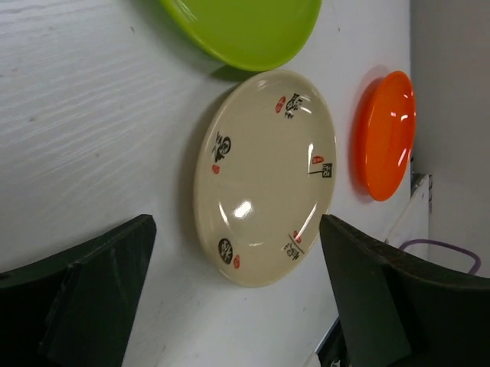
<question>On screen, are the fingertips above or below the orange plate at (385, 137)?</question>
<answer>below</answer>
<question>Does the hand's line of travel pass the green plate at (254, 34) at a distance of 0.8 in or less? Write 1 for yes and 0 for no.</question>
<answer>0</answer>
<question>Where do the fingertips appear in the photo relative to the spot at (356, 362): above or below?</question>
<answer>above</answer>
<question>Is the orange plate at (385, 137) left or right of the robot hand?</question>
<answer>right</answer>
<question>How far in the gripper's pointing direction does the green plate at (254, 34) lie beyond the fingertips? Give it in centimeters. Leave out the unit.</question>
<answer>10.5</answer>
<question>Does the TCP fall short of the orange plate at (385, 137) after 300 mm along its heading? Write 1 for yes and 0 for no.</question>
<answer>0</answer>
